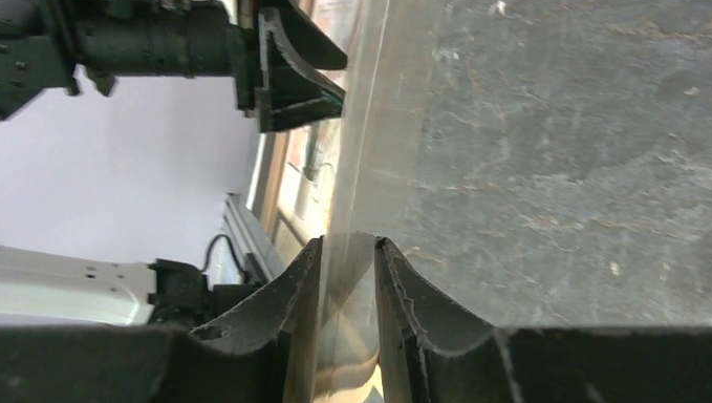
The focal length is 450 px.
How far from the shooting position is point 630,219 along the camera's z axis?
0.186m

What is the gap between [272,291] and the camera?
9.8 cm

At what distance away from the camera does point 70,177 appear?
0.740 meters

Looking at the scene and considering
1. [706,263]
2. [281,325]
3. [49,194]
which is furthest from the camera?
[49,194]

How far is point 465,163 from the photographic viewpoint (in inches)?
10.92

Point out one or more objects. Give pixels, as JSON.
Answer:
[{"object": "clear sheet", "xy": [372, 154]}]

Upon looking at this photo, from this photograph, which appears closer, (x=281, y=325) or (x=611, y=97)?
(x=281, y=325)

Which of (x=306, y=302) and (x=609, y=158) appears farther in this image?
(x=609, y=158)

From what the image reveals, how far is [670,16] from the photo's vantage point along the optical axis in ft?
0.583

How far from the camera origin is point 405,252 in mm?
328

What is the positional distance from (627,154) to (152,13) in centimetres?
31.0

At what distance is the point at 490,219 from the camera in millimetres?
256

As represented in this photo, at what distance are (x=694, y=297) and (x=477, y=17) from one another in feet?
0.630

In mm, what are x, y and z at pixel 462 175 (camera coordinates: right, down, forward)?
(66, -16, 279)

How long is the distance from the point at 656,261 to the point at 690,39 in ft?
0.282

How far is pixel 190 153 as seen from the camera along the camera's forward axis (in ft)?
2.644

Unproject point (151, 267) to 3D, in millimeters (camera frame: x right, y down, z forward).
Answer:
(-240, 77, 531)

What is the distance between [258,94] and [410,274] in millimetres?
261
